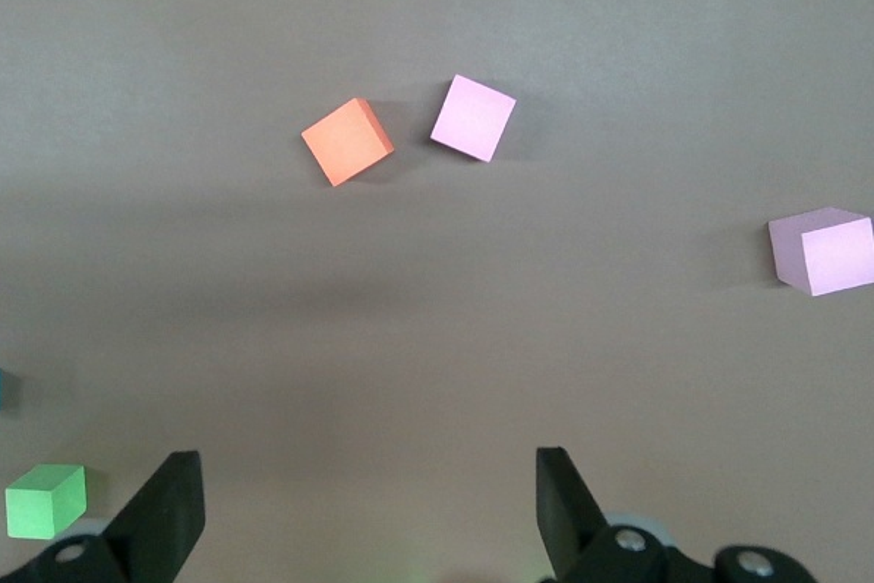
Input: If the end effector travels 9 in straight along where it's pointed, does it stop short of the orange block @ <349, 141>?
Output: Yes
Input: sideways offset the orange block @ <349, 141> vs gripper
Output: Left 41 mm
